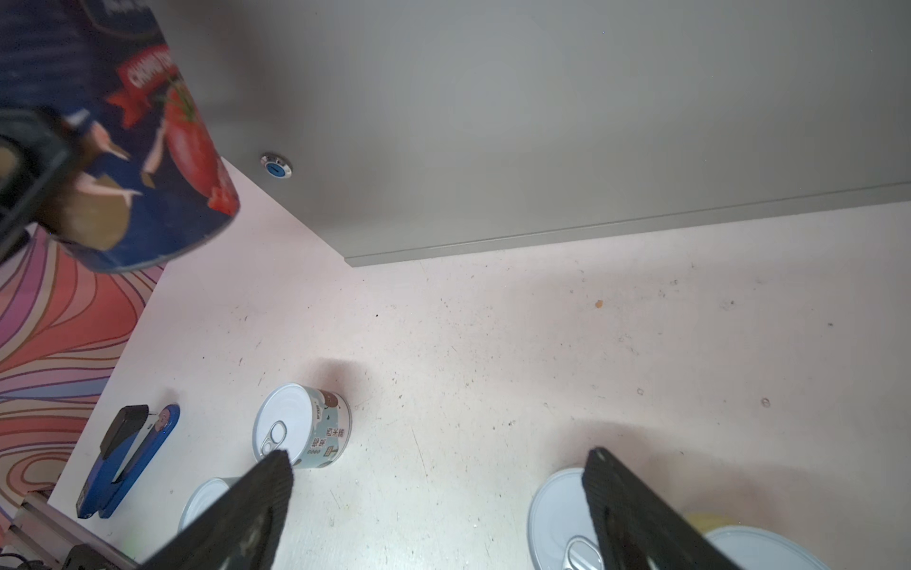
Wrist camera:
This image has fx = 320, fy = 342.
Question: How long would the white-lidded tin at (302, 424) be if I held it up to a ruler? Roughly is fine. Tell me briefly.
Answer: About 9 cm.

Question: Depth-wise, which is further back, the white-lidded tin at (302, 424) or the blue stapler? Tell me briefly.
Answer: The blue stapler, I'd say.

